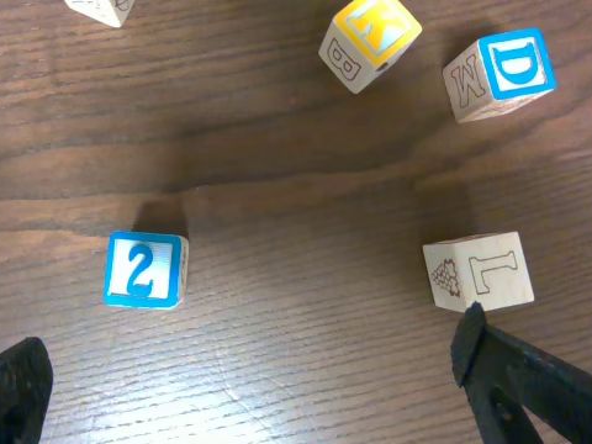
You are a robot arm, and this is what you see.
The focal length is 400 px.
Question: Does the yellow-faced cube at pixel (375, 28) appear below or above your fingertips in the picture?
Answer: above

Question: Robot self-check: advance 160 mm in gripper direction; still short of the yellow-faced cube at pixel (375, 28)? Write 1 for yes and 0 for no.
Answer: 0

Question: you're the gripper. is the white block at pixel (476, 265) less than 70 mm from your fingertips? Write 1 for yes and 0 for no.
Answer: 0

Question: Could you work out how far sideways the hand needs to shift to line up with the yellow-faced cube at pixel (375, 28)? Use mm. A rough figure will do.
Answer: right by 58 mm

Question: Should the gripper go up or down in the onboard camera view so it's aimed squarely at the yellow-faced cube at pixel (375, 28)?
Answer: up

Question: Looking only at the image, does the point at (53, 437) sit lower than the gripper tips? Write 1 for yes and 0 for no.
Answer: 1

